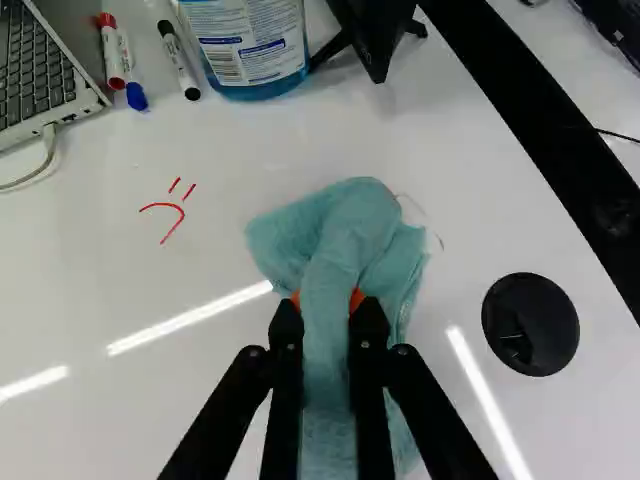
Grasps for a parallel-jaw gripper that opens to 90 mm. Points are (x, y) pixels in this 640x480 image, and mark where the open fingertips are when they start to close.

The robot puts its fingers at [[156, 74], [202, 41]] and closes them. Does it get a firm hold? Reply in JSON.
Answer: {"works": true}

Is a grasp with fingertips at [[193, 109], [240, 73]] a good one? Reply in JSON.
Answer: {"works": false, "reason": "slips"}

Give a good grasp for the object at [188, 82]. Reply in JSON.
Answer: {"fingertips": [[165, 66], [196, 54]]}

